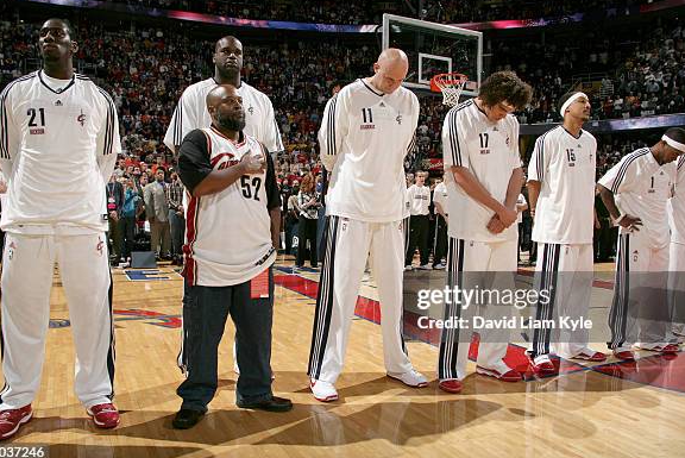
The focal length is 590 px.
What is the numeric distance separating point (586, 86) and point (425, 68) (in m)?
18.9

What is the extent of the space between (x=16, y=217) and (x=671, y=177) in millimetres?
5041

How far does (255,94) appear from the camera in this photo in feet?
13.1

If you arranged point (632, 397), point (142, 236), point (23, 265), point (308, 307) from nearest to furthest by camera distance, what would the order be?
point (23, 265) < point (632, 397) < point (308, 307) < point (142, 236)

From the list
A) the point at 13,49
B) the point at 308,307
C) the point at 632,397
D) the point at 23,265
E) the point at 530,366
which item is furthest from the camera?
the point at 13,49

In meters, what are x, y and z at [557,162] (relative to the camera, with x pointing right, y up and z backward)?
(1.64, 0.51, -4.55)

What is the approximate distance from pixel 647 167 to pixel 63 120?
445 centimetres

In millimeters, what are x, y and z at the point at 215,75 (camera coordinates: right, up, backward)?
(-839, 1016, -3905)

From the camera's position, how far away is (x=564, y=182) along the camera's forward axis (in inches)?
179

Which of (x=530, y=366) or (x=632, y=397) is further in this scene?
(x=530, y=366)

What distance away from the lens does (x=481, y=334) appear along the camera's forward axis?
422cm

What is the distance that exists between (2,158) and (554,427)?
3.29 m

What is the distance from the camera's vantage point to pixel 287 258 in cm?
1378

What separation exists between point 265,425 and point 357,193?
4.89ft

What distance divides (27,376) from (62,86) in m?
1.57

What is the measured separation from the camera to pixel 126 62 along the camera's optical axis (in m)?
25.1

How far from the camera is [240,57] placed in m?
3.84

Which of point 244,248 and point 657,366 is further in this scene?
point 657,366

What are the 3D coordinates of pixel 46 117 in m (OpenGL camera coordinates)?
(-1.56, 0.59, -3.10)

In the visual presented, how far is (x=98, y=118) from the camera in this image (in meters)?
3.31

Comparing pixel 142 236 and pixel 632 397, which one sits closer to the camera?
pixel 632 397

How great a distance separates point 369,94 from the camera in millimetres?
3785

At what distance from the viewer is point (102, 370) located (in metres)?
3.29
